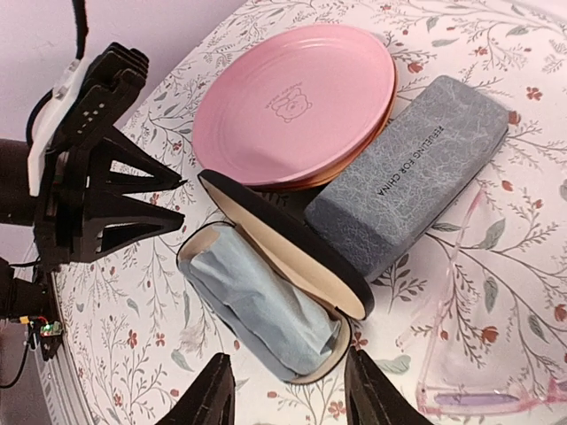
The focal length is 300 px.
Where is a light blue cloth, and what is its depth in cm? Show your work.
Position in the image: (278, 322)
Endpoints: (234, 332), (281, 279)
Size in the image = sqrt((281 - 234)**2 + (332 - 279)**2) = 71 px
True size ~ 4.9 cm
Depth = focal length * true size / size in the image = 300 * 4.9 / 71 = 20.7 cm
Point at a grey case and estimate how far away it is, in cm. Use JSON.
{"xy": [370, 214], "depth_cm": 18.1}
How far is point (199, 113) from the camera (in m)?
0.294
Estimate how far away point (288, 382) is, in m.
0.164
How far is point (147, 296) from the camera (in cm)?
28.5
